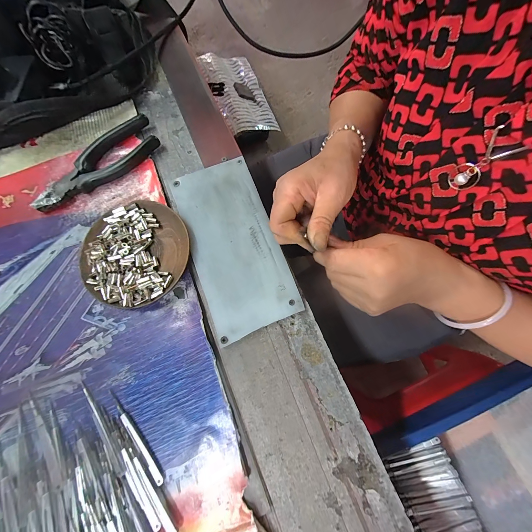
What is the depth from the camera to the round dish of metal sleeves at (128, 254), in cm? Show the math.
Opposite edges: (80, 254), (190, 254)
Actual span across the view ≈ 11.9 cm
Span in pixels = 190 - 80 = 110 px
Focal length ≈ 240 px
Distance = focal length · actual span / span in pixels = 240 · 11.9 / 110 = 26.0 cm
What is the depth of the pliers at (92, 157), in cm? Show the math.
Opposite edges: (33, 202), (148, 124)
Actual span across the view ≈ 17.1 cm
Span in pixels = √((148 - 33)² + (202 - 124)²) = 139 px
Distance = focal length · actual span / span in pixels = 240 · 17.1 / 139 = 29.5 cm
